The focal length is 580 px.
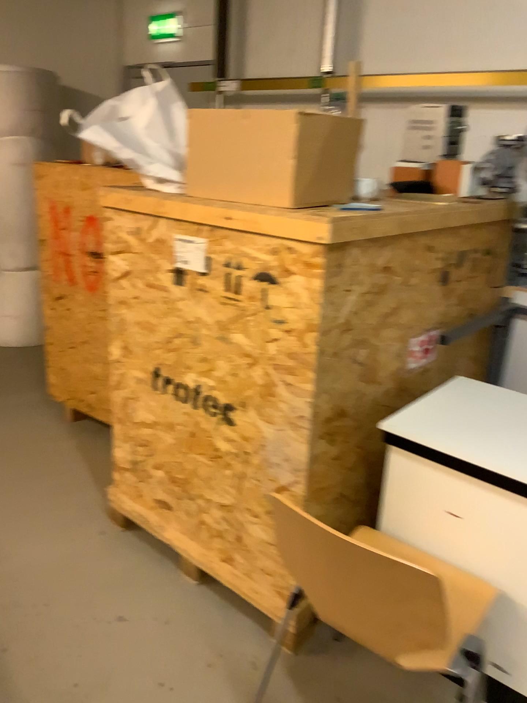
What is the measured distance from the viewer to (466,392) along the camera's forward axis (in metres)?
2.06

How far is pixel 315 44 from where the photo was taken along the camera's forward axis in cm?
374

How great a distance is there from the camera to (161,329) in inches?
77.9

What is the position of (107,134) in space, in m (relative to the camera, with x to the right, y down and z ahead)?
(-0.52, -0.70, 1.96)

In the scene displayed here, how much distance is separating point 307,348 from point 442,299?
2.93 feet

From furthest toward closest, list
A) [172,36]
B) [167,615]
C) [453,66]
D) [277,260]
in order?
[172,36], [453,66], [167,615], [277,260]

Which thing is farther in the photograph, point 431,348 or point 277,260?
point 431,348

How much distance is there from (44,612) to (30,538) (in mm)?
422

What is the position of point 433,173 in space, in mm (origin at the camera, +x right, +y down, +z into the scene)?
(701, -699, 2391)

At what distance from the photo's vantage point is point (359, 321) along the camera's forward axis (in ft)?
5.94

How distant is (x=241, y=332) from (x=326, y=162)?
1.88 feet

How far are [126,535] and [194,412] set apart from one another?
2.60 ft

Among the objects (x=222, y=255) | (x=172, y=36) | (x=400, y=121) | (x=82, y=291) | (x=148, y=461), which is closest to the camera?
(x=222, y=255)

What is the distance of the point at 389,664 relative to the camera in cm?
186

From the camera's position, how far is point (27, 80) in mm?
4246

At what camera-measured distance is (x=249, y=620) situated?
2.00 metres

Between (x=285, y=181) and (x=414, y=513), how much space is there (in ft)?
3.46

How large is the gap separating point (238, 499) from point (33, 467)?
4.61 feet

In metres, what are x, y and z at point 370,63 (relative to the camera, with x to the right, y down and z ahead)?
(0.65, -1.69, 3.51)

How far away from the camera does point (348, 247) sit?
1.65 metres

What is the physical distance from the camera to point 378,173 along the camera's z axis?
357 centimetres

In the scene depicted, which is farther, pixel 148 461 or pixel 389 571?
pixel 148 461

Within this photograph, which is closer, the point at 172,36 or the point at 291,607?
the point at 291,607
